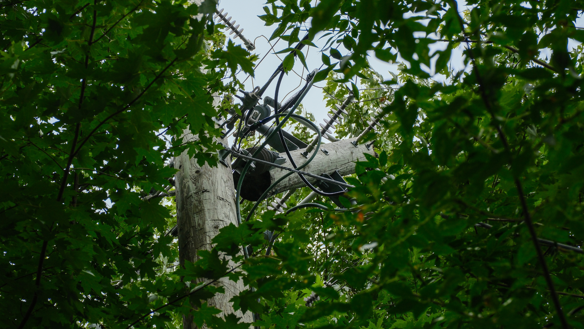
Question: Along the viewing direction, how far away is the tree branch @ x=124, y=107? Round it.
Answer: about 113 centimeters

Question: For a 38 centimeters opening, is the wooden utility pole @ x=204, y=220 narrow enough? Write 1 for yes and 0 for no.
Answer: 1

Question: Can I get the width of the tree branch @ x=124, y=107? Round it.
Answer: about 1 centimeter

Question: How wide must the gripper open to fit around the thin twig @ x=519, y=192? Round it.
Answer: about 1 centimeter

Question: distance from camera to the thin twig @ x=519, y=192? Round it.
Answer: about 83 centimeters

